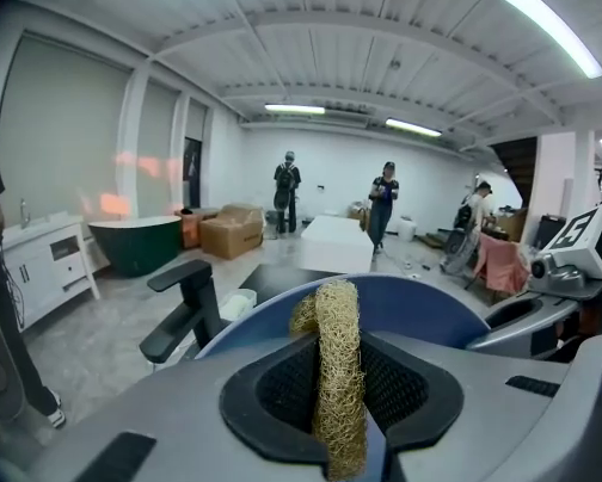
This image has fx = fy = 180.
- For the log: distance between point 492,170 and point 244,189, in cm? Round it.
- 722cm.
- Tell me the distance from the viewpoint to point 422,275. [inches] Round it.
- 91in.
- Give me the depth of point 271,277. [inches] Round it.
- 25in.
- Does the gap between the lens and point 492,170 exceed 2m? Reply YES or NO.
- YES.
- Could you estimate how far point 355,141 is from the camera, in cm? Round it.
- 399cm.
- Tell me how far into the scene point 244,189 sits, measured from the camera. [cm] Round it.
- 480cm.
